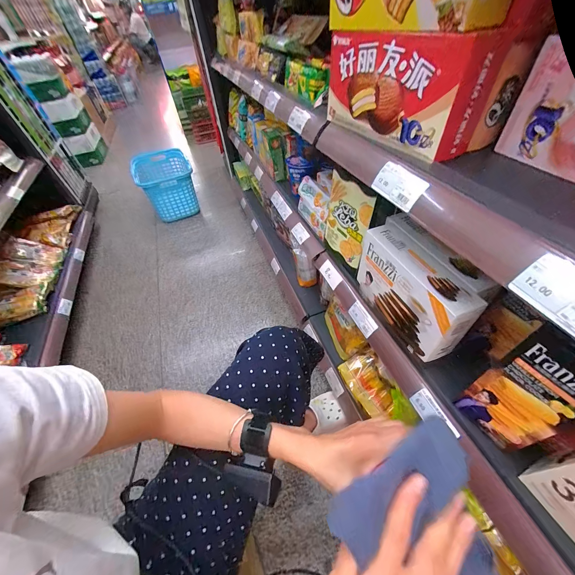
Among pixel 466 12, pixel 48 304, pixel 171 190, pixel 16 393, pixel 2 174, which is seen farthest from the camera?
pixel 171 190

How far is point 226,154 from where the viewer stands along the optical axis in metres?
1.66

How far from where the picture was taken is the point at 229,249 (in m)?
1.38

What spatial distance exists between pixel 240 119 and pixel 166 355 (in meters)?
1.08

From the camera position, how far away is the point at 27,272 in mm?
1011

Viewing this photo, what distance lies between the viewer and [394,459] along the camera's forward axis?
215 mm

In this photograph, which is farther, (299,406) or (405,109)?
(299,406)

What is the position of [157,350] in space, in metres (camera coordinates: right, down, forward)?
(-0.479, 0.233, 0.963)

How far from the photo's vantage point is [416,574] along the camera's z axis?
194 mm

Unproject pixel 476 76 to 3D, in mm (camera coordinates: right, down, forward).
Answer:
(190, -213, 263)

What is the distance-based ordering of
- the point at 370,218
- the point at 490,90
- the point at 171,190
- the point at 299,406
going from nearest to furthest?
the point at 490,90
the point at 299,406
the point at 370,218
the point at 171,190

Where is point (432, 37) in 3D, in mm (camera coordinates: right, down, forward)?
(150, -258, 269)

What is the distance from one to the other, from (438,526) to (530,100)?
43.0 cm

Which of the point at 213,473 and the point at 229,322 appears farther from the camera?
the point at 229,322

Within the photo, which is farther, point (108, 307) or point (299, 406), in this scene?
point (108, 307)

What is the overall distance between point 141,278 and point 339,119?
116.5cm

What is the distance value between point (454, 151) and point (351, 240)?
25.7 cm

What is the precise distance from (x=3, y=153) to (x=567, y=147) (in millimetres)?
1714

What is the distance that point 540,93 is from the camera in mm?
280

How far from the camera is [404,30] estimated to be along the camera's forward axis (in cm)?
29.4

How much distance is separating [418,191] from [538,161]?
5.48 inches

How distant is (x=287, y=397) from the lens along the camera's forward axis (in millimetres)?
394

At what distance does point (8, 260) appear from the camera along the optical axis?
0.99 metres
